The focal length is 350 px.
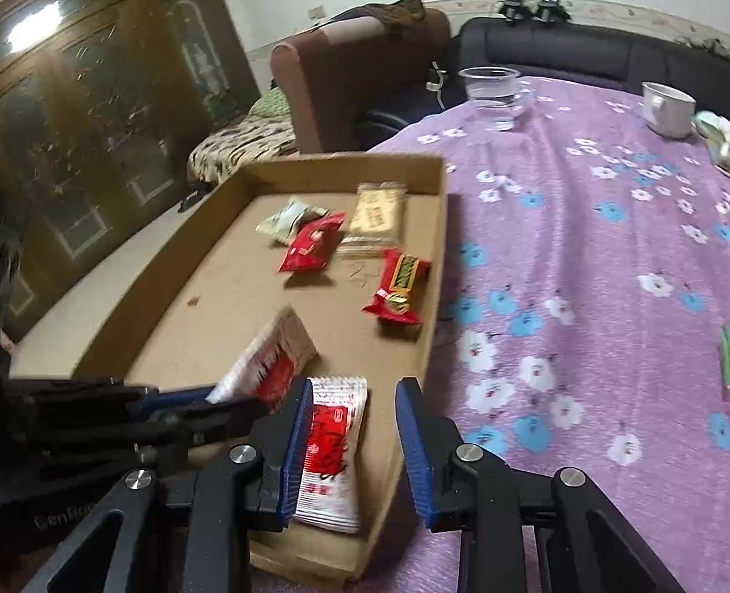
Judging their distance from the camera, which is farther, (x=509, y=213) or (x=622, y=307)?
(x=509, y=213)

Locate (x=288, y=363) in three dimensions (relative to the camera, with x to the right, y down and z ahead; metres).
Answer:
(-0.039, 0.034, 0.174)

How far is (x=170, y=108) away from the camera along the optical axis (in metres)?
2.451

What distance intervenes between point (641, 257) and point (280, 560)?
283 millimetres

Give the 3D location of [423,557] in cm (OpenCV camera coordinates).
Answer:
(2.4, 10.3, 11.0)

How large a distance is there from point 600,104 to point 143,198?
3.231 meters

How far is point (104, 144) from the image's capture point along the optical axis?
212.6 centimetres

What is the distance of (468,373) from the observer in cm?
17.6

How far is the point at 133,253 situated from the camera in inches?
90.62

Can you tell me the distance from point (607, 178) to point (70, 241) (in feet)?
10.899

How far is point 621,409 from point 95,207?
3.301m

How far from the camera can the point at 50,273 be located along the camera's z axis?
207.7 centimetres

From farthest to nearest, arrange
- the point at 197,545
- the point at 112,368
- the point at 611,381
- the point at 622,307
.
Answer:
the point at 112,368 → the point at 622,307 → the point at 611,381 → the point at 197,545

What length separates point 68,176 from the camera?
1978 millimetres

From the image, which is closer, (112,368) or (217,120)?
(112,368)

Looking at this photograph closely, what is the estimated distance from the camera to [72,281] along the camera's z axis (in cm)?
226.8

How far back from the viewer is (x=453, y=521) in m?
0.062
